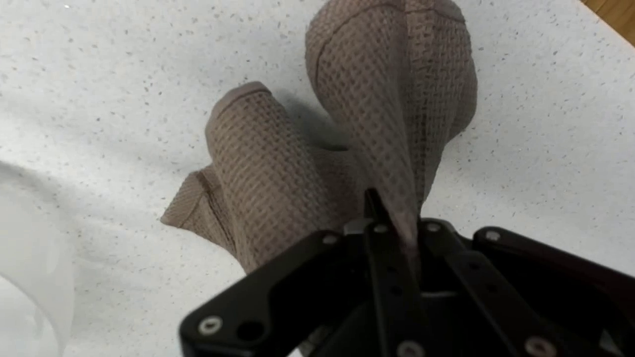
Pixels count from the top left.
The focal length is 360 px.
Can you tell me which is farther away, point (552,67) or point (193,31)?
Point (552,67)
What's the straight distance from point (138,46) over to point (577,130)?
33.8 centimeters
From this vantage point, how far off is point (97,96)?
23.3 centimeters
